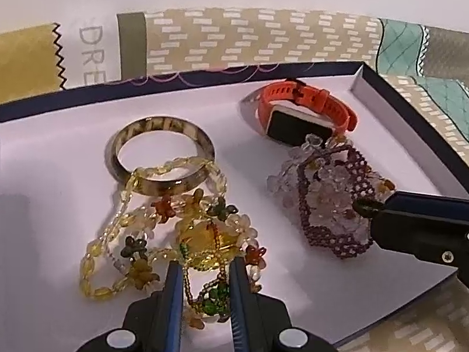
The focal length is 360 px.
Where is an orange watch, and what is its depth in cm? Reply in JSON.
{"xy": [287, 125], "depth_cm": 22.4}
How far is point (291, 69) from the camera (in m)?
0.258
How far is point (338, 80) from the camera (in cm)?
28.1
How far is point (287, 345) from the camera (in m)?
0.075
